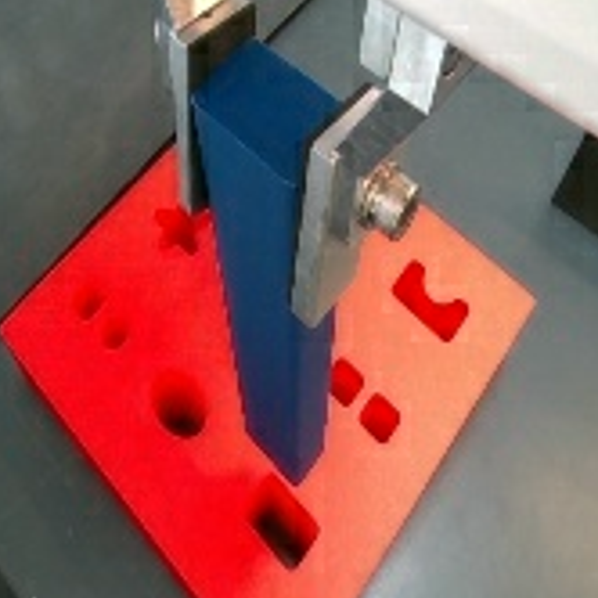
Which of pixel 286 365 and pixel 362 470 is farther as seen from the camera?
pixel 362 470

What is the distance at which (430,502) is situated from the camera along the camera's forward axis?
345mm

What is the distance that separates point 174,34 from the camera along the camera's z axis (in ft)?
0.43

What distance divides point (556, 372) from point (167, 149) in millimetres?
308

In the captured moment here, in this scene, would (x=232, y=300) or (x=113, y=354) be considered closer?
(x=232, y=300)

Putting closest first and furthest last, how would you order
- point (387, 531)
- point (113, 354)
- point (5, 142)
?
point (387, 531), point (113, 354), point (5, 142)

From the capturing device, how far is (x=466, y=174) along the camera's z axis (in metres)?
0.46

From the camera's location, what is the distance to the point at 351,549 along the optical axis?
28.1 centimetres

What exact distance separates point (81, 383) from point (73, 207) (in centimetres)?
13.2

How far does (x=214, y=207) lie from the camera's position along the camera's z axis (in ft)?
0.51

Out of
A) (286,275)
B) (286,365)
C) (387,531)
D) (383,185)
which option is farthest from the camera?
(387,531)

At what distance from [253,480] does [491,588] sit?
5.78 inches

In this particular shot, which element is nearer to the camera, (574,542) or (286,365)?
(286,365)

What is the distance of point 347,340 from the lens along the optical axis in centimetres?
33.0

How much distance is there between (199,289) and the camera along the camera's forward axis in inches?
13.26

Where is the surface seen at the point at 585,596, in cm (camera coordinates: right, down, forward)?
(16.0, 12.6, 33.1)

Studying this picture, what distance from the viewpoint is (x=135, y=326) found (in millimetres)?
323

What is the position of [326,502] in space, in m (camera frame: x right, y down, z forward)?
(0.014, 0.079, 0.289)

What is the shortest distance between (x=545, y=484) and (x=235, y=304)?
0.26 m

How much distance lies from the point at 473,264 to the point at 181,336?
7.05 inches

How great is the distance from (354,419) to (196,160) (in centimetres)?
18.6

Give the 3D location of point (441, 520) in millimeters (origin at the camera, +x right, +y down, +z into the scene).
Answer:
(84, 99, 341)

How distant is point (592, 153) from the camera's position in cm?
41.4
